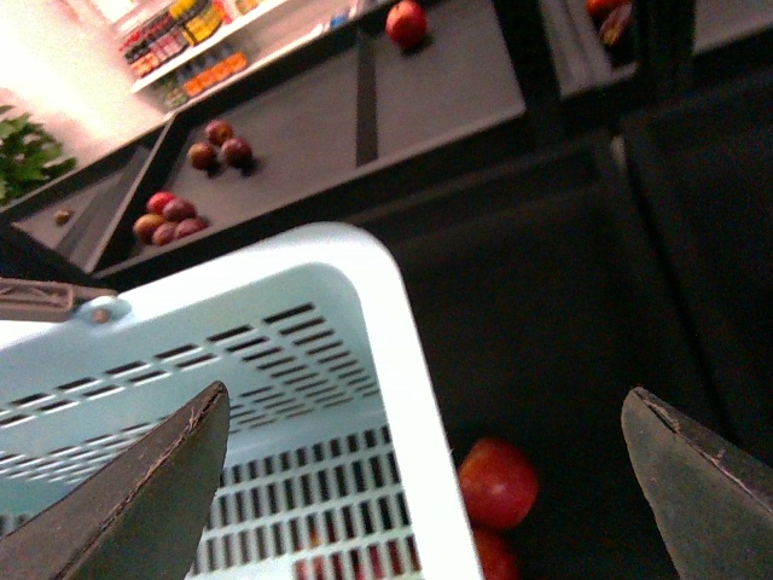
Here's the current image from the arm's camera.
Prompt: State the distance between the gripper fingertips and the basket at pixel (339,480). I need it in centimeters. Leave out the unit.
Response: 30.3

